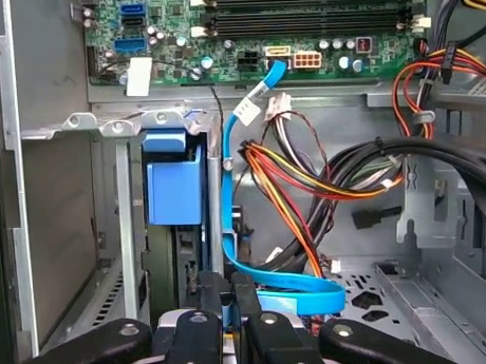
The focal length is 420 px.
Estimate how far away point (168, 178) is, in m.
0.172
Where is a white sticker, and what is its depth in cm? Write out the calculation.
Pixel: (141, 64)
Edges: (137, 96), (141, 57)
Span in the image = √((141 - 137)² + (96 - 57)²) = 39 px
Physical span ≈ 2.5 cm
Depth = focal length · physical span / span in the image = 420 · 2.5 / 39 = 26.9 cm
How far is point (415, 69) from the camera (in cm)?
27.6
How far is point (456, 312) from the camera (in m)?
0.263
